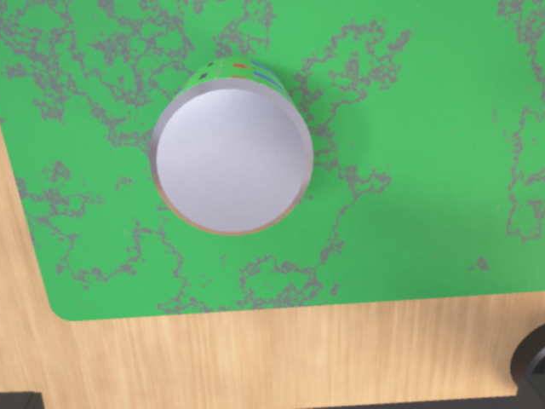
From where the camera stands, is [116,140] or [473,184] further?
[473,184]

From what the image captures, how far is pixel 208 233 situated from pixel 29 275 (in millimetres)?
143

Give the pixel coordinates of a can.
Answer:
(232, 149)

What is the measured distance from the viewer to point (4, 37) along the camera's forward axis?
0.273 m

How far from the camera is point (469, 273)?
36.2cm

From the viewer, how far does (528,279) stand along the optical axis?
0.368 meters

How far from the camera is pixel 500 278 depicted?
36.6 cm

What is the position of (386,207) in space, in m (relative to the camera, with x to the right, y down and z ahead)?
(0.083, 0.002, 0.335)

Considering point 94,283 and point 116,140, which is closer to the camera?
point 116,140

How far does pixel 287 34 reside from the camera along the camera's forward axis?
28.4 cm

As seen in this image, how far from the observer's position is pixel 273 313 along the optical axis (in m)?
0.368

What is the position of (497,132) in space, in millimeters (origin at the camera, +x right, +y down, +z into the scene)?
(155, -49, 319)

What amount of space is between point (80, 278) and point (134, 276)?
1.61 inches

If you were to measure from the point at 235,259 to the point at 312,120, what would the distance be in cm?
11.9

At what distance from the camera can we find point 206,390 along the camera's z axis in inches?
15.55

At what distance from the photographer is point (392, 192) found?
1.086 feet

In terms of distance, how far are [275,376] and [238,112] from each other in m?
0.276
